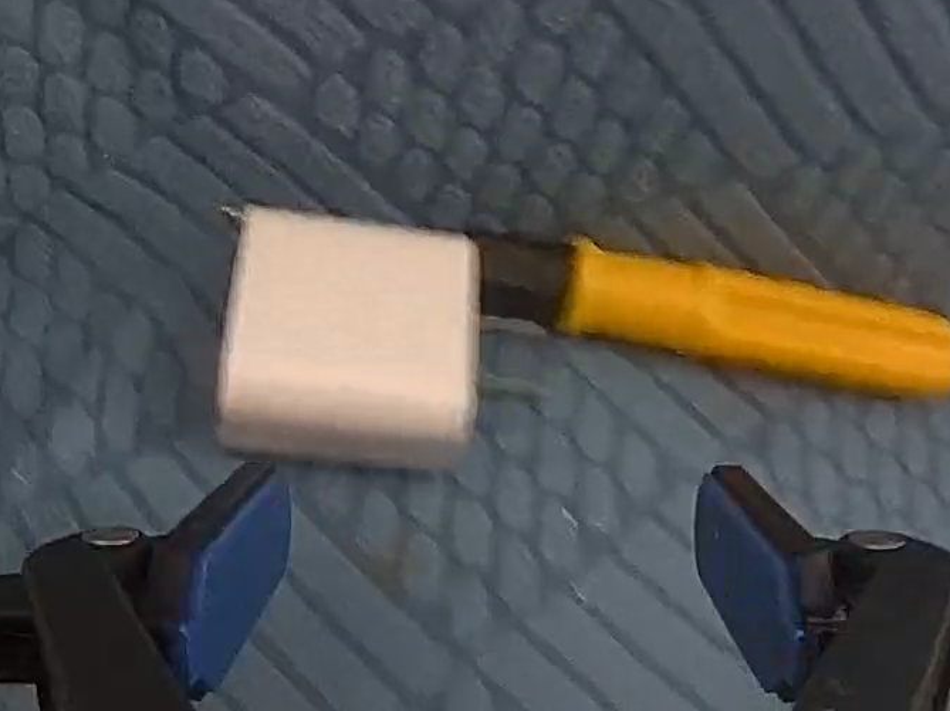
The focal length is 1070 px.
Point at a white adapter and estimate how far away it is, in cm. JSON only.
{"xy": [351, 344], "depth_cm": 17.9}
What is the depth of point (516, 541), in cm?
19.2
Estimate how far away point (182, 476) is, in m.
0.180
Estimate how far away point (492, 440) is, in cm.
20.1
